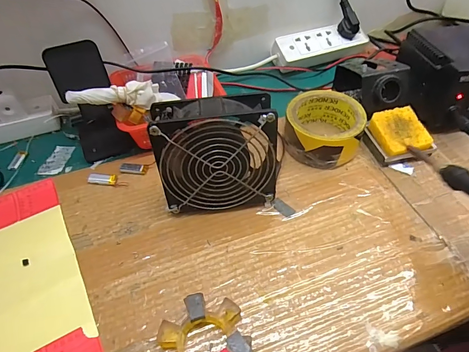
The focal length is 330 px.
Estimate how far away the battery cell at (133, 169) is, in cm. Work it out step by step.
Endpoints: (119, 167), (147, 170)
Physical span ≈ 3.5 cm
Apparent span = √((147 - 119)² + (170 - 167)²) = 28 px
Depth = focal length × physical span / apparent span = 330 × 3.5 / 28 = 41.2 cm
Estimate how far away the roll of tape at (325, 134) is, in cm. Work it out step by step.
Endpoints: (284, 126), (366, 126)
Physical span ≈ 10.5 cm
Apparent span = 366 - 284 = 82 px
Depth = focal length × physical span / apparent span = 330 × 10.5 / 82 = 42.3 cm
